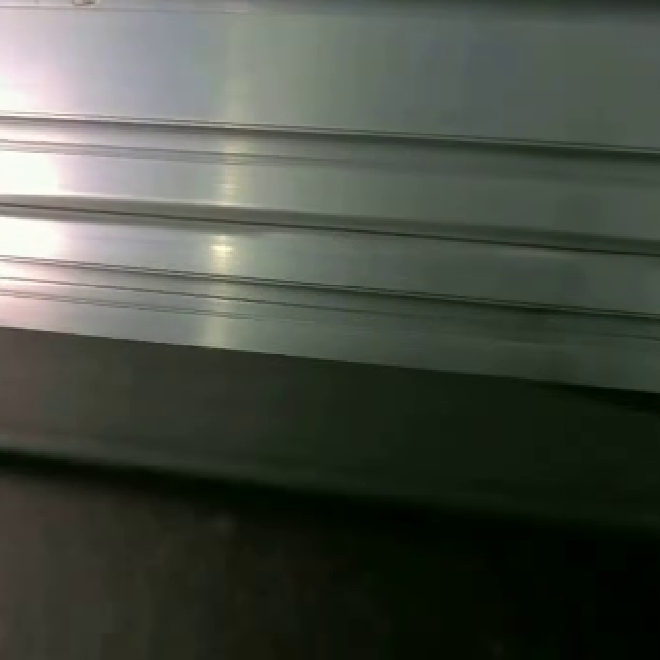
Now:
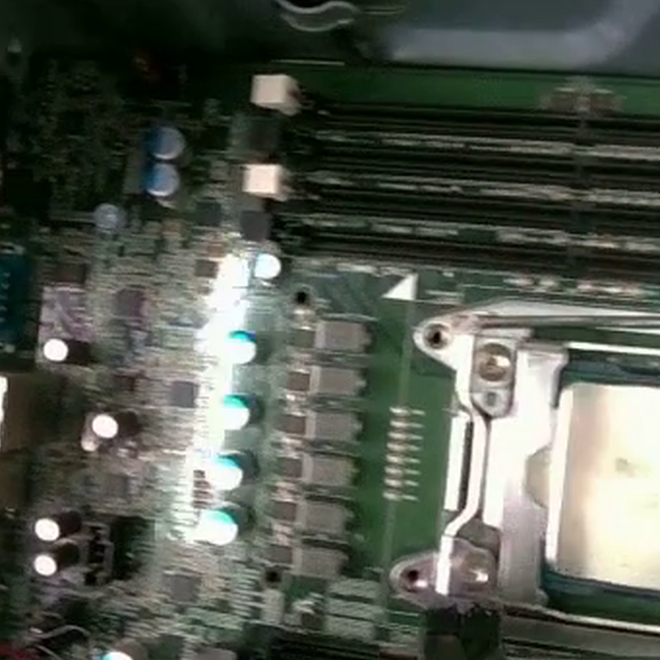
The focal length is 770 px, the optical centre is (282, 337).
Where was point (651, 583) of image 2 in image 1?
out of view
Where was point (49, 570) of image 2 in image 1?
out of view
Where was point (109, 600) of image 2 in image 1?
out of view
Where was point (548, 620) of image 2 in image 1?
out of view
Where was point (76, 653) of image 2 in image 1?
out of view
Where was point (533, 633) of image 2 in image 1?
out of view
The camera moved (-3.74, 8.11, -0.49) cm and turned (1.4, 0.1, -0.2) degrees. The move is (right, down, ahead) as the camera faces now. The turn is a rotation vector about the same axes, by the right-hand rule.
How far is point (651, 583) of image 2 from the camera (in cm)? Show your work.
In image 1: out of view, so can't triangulate
Depth by eye ≈ 15.8 cm
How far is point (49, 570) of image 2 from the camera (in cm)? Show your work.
In image 1: out of view, so can't triangulate
Depth by eye ≈ 17.7 cm
